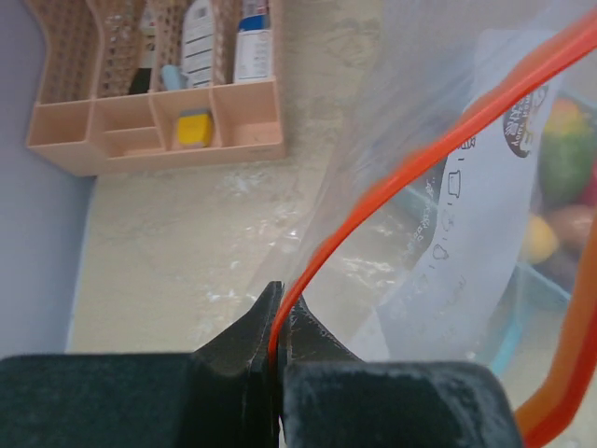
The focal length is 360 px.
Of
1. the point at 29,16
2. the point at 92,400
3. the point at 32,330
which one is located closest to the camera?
the point at 92,400

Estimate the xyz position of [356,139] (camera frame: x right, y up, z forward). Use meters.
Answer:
(0.075, 0.123, 0.508)

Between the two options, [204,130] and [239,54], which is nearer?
[204,130]

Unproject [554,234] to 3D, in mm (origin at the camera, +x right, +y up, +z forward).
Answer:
(267, -8, 382)

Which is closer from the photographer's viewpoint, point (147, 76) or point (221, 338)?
point (221, 338)

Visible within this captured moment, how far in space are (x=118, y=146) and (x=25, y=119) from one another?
0.380 feet

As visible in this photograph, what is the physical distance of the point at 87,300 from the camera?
0.484m

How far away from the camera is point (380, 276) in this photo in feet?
1.394

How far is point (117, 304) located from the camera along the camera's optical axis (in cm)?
47.7

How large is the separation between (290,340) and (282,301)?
31 mm

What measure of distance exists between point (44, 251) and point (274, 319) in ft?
1.690

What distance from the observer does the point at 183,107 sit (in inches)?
19.05

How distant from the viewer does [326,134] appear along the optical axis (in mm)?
519

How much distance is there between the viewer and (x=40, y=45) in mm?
508

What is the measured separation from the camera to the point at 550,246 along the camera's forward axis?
374 mm

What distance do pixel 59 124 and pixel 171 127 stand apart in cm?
15.6

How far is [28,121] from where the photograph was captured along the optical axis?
47.7cm
